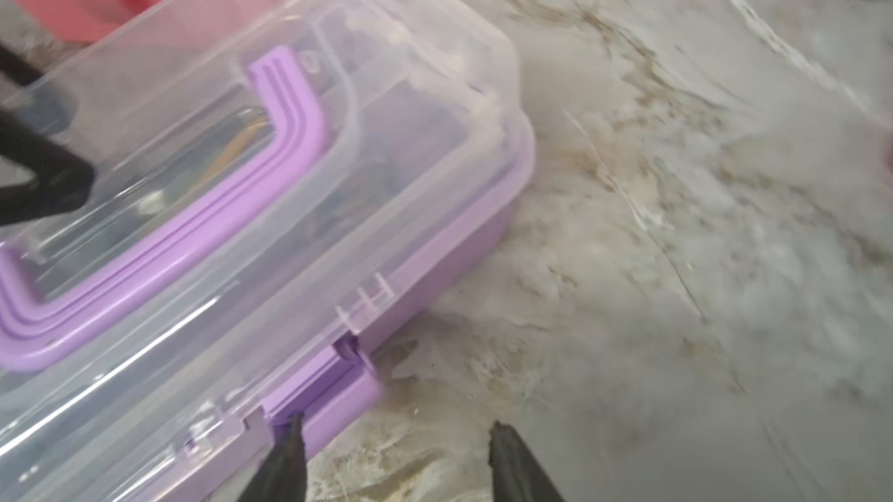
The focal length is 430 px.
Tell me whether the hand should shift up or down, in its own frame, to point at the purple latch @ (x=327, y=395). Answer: down
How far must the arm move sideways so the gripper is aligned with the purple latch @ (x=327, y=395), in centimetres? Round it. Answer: left by 3 centimetres
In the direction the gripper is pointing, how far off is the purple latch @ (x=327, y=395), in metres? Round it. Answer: 0.05 metres
